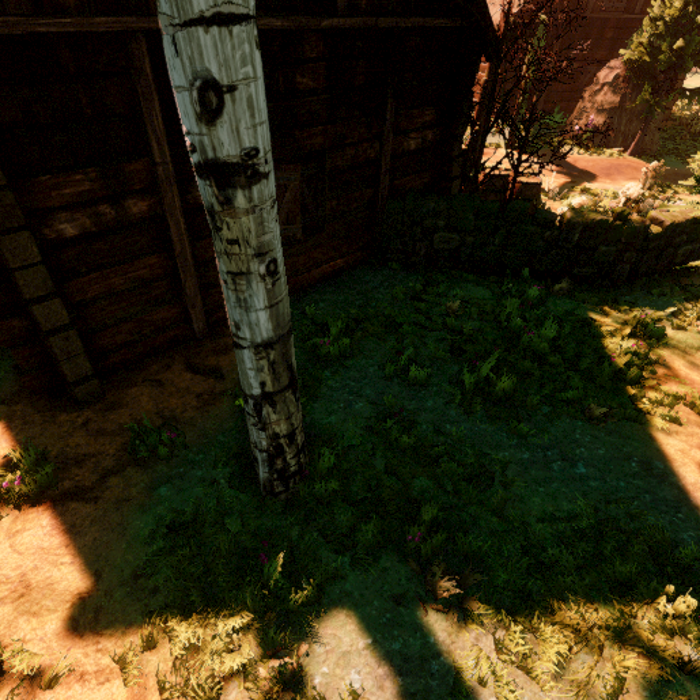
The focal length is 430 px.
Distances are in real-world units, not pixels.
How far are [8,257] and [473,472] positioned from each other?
5.16m

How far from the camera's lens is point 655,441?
5206 millimetres

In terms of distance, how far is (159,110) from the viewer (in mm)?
4839

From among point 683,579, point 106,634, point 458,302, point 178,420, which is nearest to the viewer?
point 106,634

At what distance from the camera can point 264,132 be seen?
97.1 inches

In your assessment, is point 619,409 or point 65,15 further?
point 619,409

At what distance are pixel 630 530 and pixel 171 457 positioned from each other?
15.7 feet

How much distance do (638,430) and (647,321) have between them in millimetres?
2547

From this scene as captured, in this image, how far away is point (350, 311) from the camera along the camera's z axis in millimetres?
7297

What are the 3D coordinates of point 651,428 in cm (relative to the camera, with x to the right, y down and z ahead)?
(368, 98, 537)

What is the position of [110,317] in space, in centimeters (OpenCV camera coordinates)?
(-304, -40, 546)

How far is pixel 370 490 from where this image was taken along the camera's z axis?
4.45 metres

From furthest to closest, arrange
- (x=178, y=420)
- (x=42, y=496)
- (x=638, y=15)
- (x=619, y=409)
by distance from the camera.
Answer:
(x=638, y=15) > (x=619, y=409) > (x=178, y=420) > (x=42, y=496)

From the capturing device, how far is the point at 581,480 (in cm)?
469

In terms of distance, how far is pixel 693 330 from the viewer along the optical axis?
283 inches

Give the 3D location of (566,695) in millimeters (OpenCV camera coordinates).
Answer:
(1583, 2542, 3059)

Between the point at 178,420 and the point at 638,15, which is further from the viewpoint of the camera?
the point at 638,15

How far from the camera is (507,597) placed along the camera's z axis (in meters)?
3.65

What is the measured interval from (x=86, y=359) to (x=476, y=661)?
5122 millimetres

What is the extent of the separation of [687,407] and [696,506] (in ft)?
5.54

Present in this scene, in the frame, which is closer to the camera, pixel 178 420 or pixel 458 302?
pixel 178 420

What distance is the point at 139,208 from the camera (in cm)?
519

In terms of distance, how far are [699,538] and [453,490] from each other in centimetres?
237
